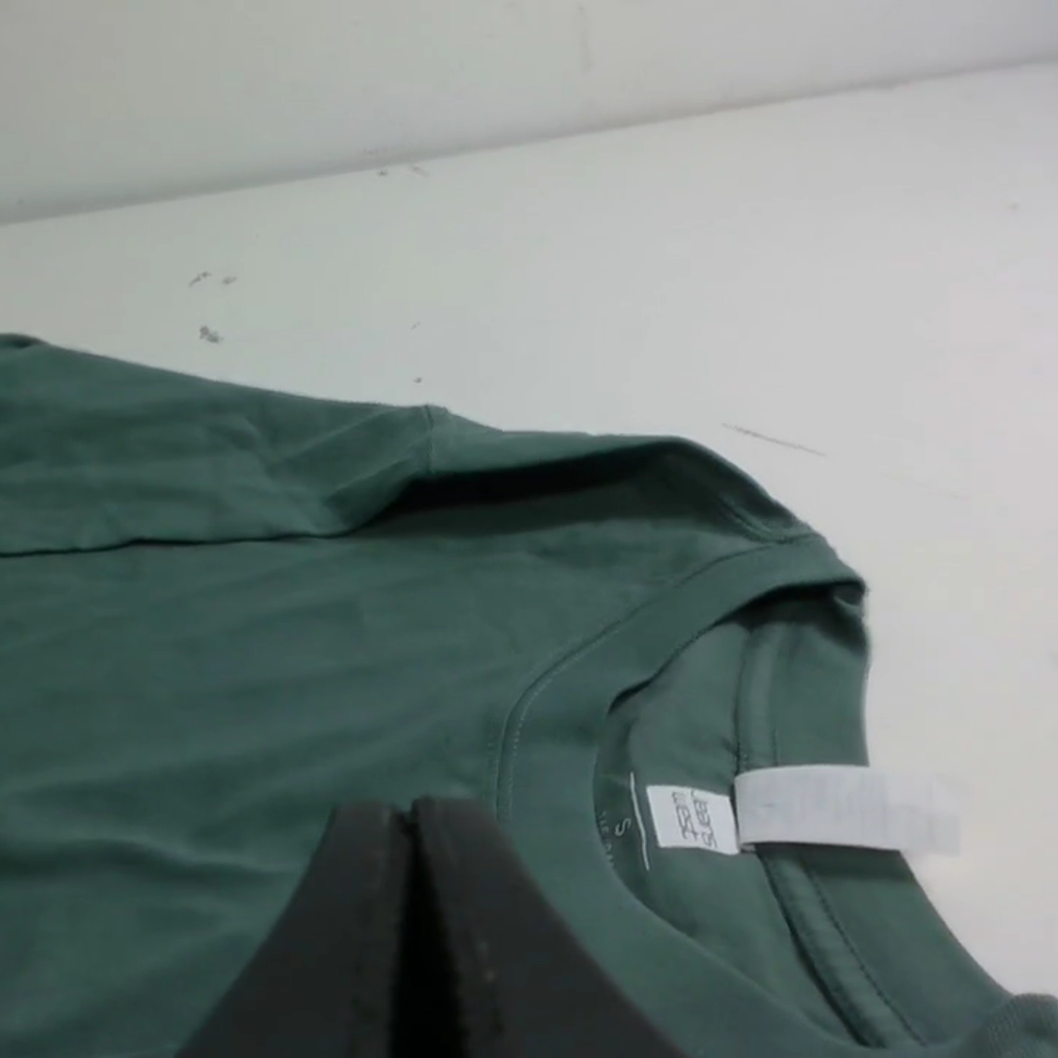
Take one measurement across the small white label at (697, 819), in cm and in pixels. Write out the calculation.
Actual size ≈ 1.9 cm
Endpoints: (650, 814), (736, 824)
Size in pixels = √((736 - 650)² + (824 - 814)²) = 87 px
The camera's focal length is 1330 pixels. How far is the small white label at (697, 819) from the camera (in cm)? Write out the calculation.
Distance = focal length · actual size / size in pixels = 1330 · 1.9 / 87 = 29.0 cm
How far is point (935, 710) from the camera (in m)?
0.328
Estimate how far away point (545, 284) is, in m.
0.569
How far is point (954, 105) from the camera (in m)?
0.694
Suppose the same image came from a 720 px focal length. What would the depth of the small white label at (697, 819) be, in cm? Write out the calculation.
Distance = focal length · actual size / size in pixels = 720 · 1.9 / 87 = 15.7 cm
